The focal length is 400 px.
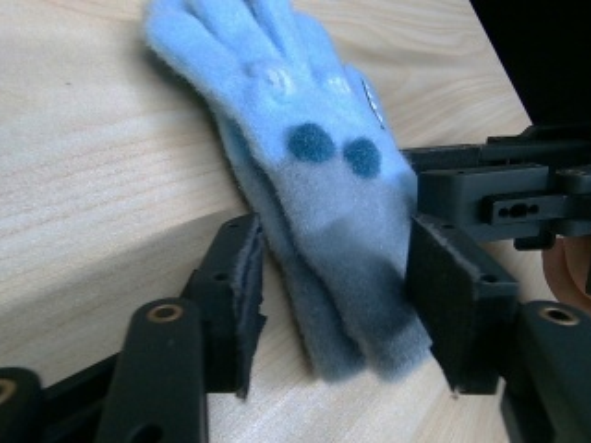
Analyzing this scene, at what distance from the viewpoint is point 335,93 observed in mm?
127

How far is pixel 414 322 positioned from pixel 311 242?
0.109 feet

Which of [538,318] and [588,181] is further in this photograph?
[588,181]

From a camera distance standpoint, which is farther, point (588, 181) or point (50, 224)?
point (588, 181)

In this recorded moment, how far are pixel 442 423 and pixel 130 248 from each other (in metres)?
0.125

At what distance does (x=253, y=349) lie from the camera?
8.4 cm

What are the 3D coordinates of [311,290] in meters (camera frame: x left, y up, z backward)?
(-0.004, -0.019, -0.112)

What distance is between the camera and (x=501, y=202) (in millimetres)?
105

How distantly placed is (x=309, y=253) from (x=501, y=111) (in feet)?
0.945

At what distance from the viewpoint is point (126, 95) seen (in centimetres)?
10.6

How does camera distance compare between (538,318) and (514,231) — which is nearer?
(538,318)

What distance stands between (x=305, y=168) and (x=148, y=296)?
0.051 meters

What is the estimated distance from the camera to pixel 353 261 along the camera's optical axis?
11.0cm

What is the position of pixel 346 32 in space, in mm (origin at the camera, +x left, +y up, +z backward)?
(-25, 94, -197)

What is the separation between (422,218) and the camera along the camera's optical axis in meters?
0.094

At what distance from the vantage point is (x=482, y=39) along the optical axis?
0.363 meters

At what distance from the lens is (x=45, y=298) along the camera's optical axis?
0.079 metres

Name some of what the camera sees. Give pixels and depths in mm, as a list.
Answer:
- cuff (344, 277): 108 mm
